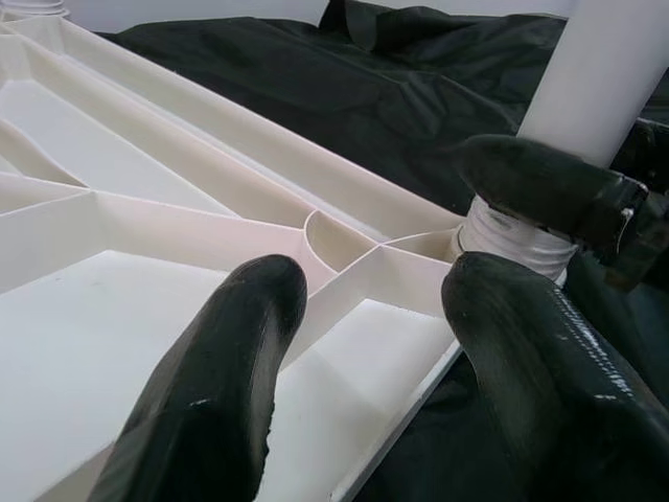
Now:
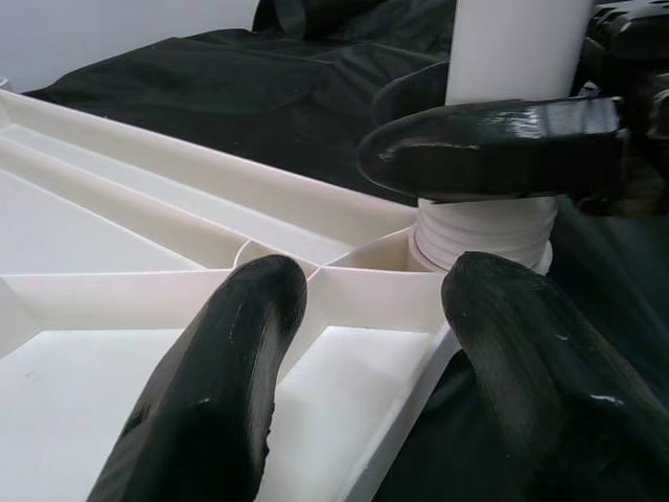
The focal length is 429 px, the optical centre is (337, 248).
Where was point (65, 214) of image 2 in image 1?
[127, 161]
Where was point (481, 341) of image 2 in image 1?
on the gripper
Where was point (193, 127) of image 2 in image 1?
[258, 108]
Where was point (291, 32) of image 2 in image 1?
[358, 41]
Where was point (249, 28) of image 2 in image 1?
[316, 25]
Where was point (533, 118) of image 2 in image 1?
moved
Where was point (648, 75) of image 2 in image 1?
out of view
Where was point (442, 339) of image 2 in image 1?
hidden
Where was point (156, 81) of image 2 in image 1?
[227, 55]
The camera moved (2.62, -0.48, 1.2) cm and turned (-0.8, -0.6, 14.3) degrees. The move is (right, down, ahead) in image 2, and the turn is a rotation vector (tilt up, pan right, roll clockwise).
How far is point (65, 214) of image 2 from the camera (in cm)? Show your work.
Match in image 1: (127, 161)
Lens distortion: small
Without the rotation = (127, 161) rotated by (0.8, 0.6, -14.3) degrees = (116, 209)
Disparity in x = 116 - 65 = 51 px
Pixels from centre = 116 - 337 = -221 px
Depth = (focal length * move right - pixels from centre * move ahead) / disparity = (429 * 2.62 - (-221) * 1.2) / 51 = (1123.98 - (-265.2)) / 51 = 1389.18 / 51 = 27.2 cm
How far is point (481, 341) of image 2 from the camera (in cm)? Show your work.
Match in image 1: it moves with the camera, so can't triangulate
Depth ≈ 8.1 cm
